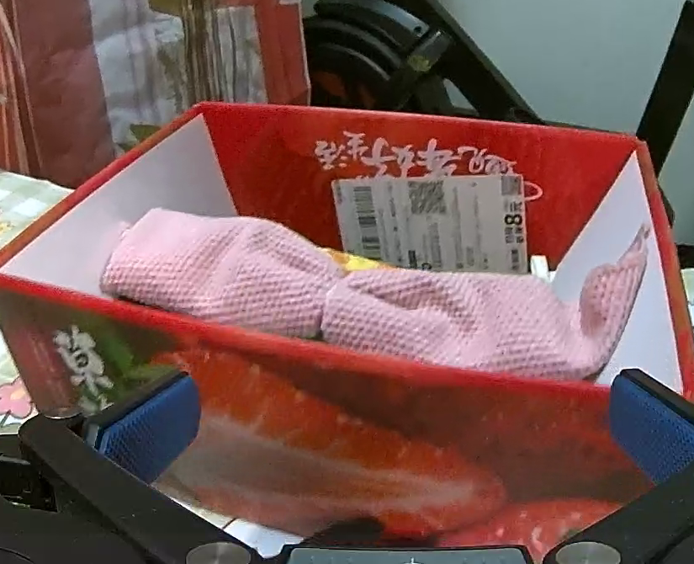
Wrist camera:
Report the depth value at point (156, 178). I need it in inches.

15.4

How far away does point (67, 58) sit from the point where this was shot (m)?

0.696

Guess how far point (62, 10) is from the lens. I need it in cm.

66.3

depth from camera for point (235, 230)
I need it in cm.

33.7

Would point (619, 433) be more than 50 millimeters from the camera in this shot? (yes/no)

Yes.

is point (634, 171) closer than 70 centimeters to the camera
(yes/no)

Yes.

